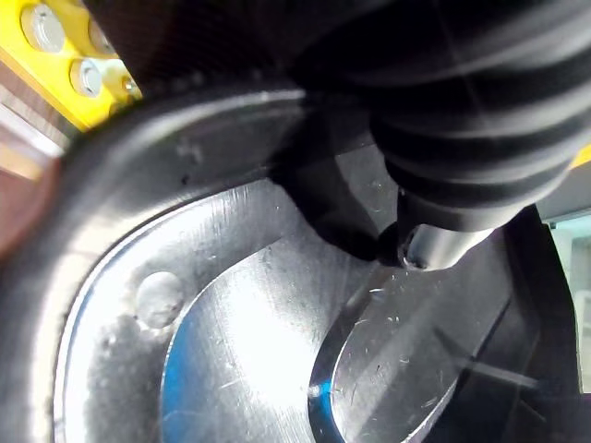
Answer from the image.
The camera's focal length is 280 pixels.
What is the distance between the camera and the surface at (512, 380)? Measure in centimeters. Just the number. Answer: 16.4
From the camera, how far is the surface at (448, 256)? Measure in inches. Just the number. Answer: 3.0
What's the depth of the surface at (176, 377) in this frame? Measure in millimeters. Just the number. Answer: 67
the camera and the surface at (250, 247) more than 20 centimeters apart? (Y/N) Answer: N
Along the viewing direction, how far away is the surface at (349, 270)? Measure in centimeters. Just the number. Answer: 9.5
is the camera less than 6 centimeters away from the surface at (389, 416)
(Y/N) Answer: N
